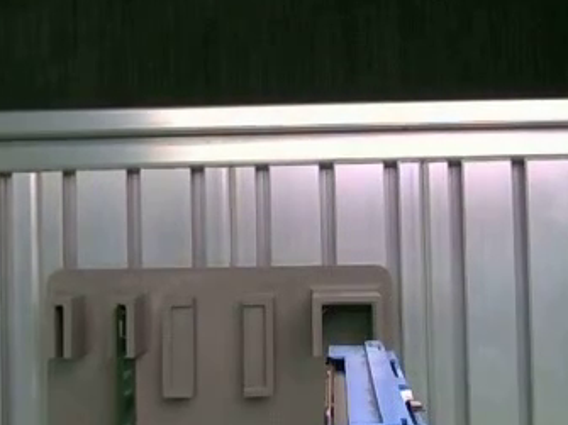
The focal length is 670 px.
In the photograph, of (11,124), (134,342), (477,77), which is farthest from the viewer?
(477,77)

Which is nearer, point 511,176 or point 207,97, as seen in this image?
point 511,176

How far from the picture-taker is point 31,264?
42.2cm

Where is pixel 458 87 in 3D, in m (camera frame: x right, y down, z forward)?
(0.317, -0.227, 1.191)

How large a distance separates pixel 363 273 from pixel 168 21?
93.5 centimetres

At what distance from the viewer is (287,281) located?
40.4 cm

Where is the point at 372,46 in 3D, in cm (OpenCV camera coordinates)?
(16.0, -30.0, 119.9)

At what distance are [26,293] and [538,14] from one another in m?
1.067

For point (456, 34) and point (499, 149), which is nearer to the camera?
point (499, 149)

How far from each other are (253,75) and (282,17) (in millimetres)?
117

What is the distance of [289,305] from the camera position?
403 millimetres

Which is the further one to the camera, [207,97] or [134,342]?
[207,97]

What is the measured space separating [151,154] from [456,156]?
0.188 meters

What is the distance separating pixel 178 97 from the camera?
3.993ft

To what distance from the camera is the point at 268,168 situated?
0.414 m

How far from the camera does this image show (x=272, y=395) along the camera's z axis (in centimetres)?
40.1

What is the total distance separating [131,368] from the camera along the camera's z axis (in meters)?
0.402

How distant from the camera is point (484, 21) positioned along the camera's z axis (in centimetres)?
119.0

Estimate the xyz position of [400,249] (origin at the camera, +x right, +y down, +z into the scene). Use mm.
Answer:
(72, 23, 410)

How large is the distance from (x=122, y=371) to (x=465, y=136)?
248mm

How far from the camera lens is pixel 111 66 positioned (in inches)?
48.20

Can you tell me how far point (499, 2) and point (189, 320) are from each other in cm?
101.1

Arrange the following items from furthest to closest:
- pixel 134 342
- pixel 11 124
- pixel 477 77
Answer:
pixel 477 77
pixel 11 124
pixel 134 342
